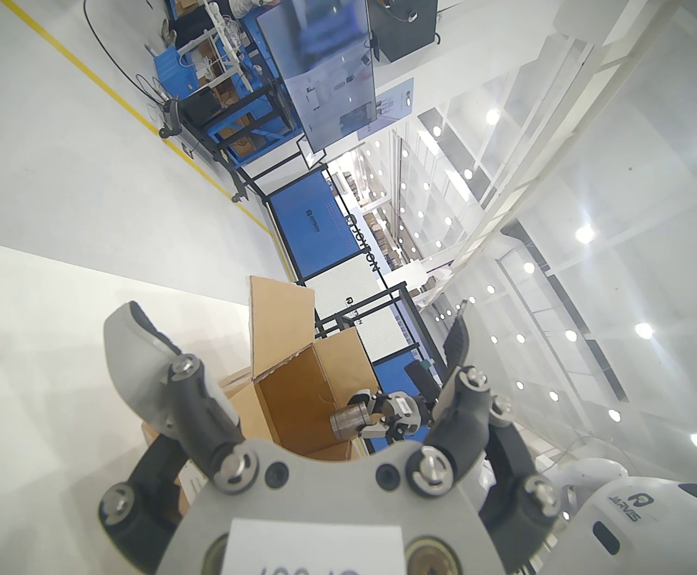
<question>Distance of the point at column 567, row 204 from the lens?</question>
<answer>The point at column 567, row 204 sits about 403.6 cm away.</answer>
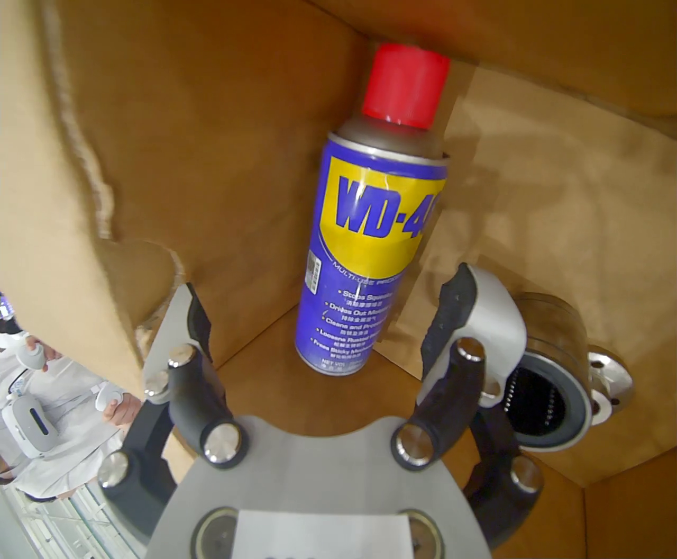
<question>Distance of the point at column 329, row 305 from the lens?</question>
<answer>The point at column 329, row 305 sits about 14.6 cm away.</answer>
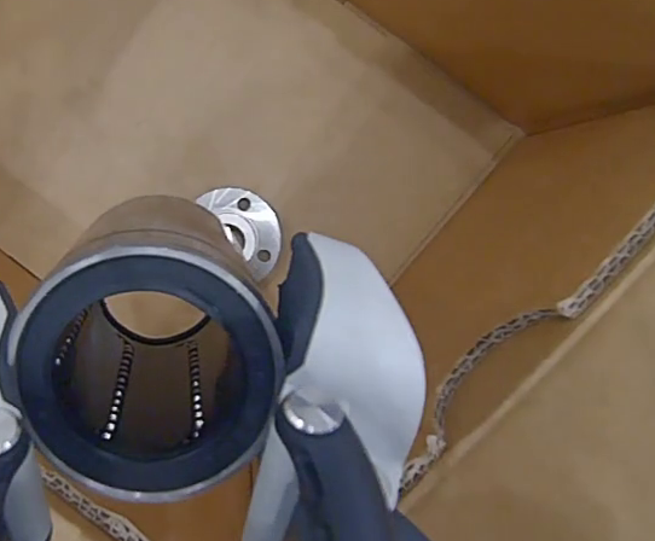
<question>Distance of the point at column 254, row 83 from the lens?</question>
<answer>The point at column 254, row 83 sits about 30.9 cm away.</answer>
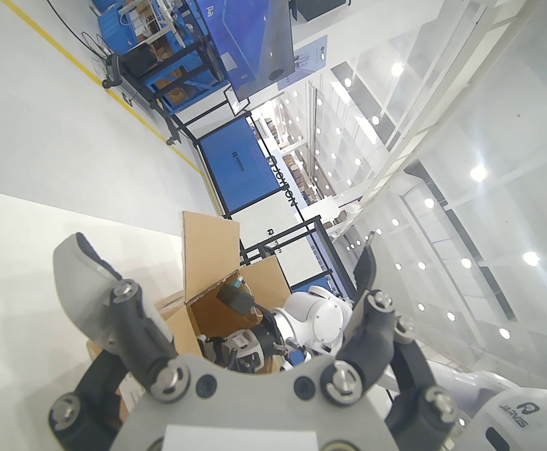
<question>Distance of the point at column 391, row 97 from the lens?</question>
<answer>The point at column 391, row 97 sits about 462.6 cm away.</answer>
